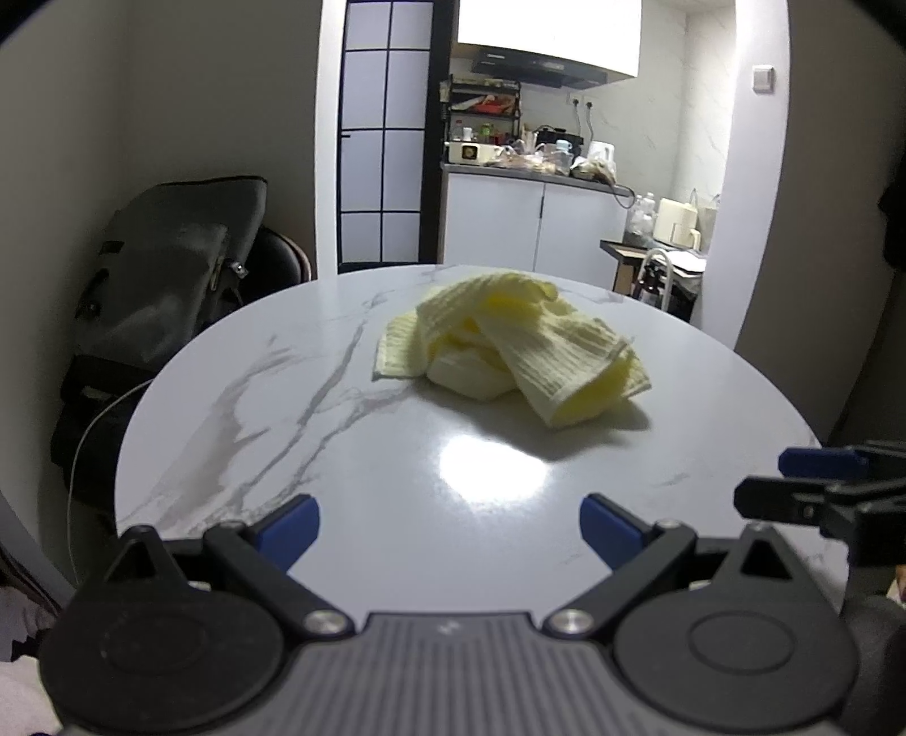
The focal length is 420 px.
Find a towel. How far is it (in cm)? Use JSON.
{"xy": [488, 336], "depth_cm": 27.8}
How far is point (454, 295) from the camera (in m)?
0.298
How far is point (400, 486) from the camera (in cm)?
21.1
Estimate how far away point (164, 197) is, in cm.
60.5
